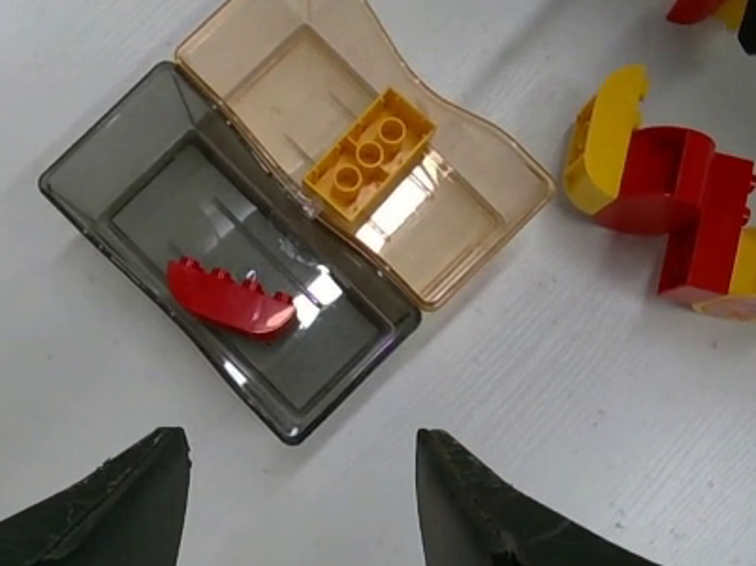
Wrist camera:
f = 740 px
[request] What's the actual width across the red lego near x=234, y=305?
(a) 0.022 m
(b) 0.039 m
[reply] (a)
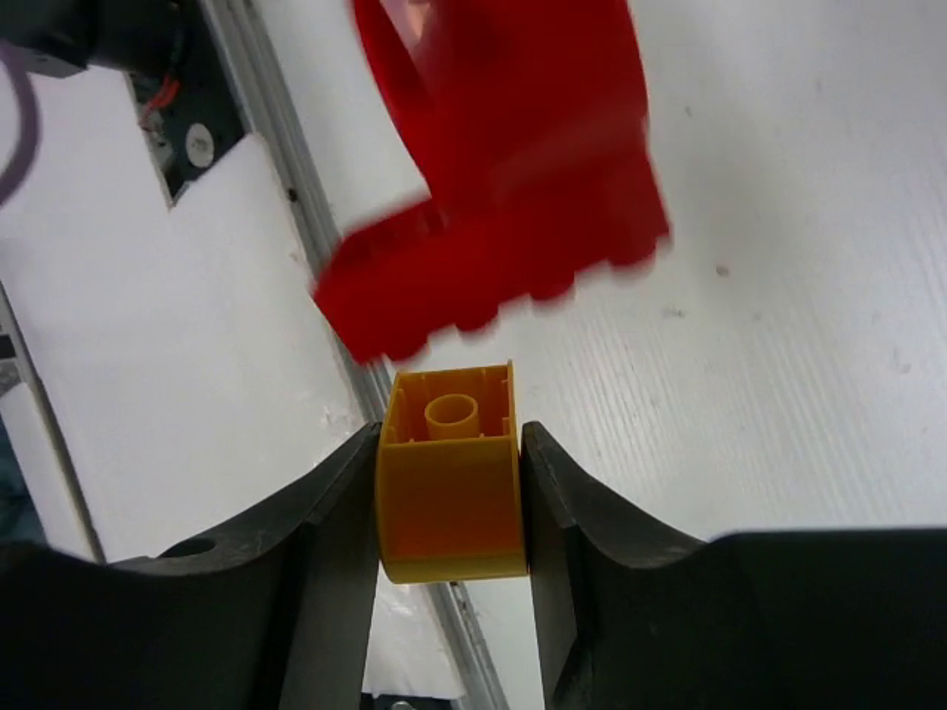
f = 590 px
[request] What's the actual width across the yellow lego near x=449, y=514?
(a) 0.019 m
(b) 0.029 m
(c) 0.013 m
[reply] (b)
